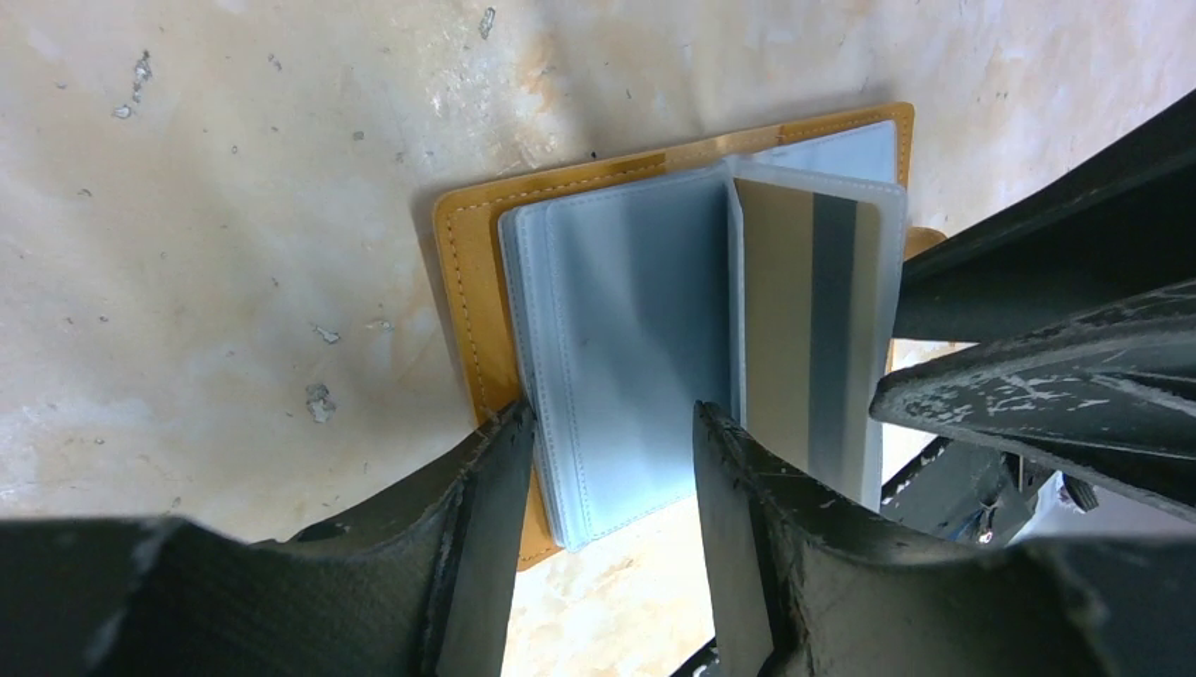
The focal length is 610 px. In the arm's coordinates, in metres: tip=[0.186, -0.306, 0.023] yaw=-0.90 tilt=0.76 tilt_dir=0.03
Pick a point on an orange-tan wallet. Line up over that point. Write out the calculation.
Orange-tan wallet: pixel (467, 212)
Spot straight below the gripper: (593, 406)
Error right in the picture ≈ -0.028 m
Error up in the picture ≈ 0.049 m
Picture right, in the arm's axes = (cos(yaw), sin(yaw)) = (cos(-0.90), sin(-0.90)) = (0.622, -0.783)
Picture up, in the arm's axes = (-sin(yaw), cos(yaw)) = (0.783, 0.622)
Move = error right × picture right + error up × picture up = -0.028 × (0.622, -0.783) + 0.049 × (0.783, 0.622) = (0.021, 0.052) m
Goal = tip + move = (0.186, -0.306) + (0.021, 0.052) = (0.207, -0.254) m
Distance to move = √(0.021² + 0.052²) = 0.056 m
Lined up before the move (within 0.02 m)? 0.056 ≥ 0.02, so no
